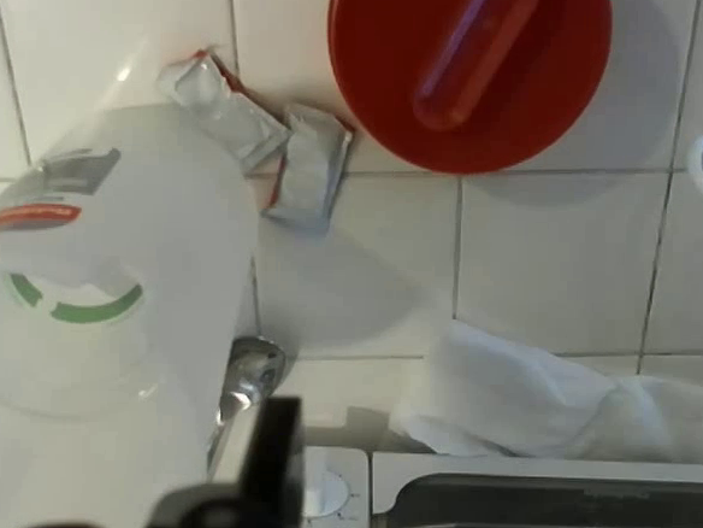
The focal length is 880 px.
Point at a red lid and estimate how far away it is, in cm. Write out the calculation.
Pixel: (467, 31)
Endpoints: (329, 34), (609, 34)
Size in the image = 609 − 329 = 280 px
Physical size ≈ 11.6 cm
Distance from the camera = focal length × physical size / size in the image = 880 × 11.6 / 280 = 36.5 cm
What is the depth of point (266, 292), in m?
0.49
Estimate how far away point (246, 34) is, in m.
0.43
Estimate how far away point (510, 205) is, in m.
0.47
